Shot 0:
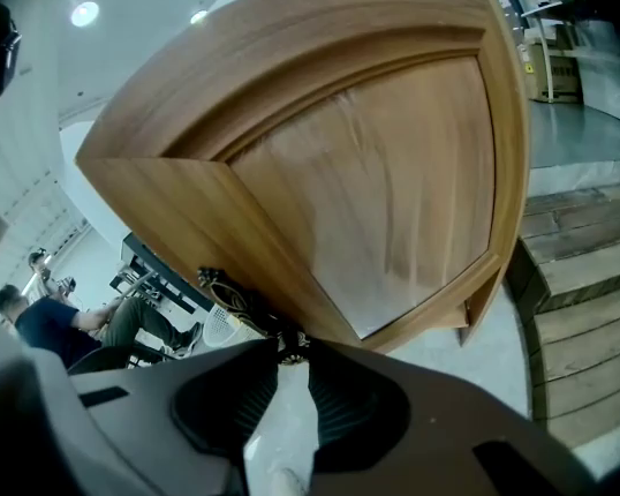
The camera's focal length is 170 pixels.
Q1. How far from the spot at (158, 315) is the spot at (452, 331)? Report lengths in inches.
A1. around 57.5 in

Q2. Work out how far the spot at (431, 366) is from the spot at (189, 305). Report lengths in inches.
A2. around 69.9 in

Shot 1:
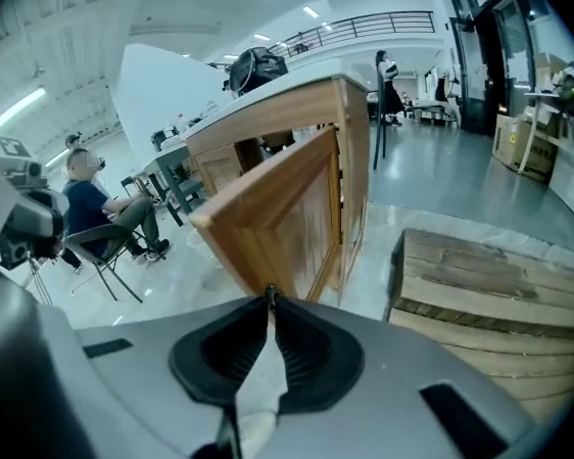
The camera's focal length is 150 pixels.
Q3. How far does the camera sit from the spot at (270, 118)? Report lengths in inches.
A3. around 11.0 in

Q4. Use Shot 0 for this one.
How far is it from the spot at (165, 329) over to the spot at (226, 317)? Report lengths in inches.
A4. around 23.1 in

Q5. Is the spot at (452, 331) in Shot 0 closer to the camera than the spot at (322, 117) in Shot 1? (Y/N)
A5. N

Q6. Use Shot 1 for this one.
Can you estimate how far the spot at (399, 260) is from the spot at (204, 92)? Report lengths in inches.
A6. around 200.3 in

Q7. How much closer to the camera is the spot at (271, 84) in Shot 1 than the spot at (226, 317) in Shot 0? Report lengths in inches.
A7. 18.5 in

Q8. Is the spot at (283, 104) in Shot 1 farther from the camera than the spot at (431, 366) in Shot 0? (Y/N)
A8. N

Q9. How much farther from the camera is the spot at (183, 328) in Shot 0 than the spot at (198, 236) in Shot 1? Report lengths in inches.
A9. 11.2 in

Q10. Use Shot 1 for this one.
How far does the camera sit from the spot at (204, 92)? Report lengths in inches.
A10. around 113.4 in

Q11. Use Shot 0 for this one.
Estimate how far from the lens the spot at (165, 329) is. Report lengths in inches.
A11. around 32.5 in

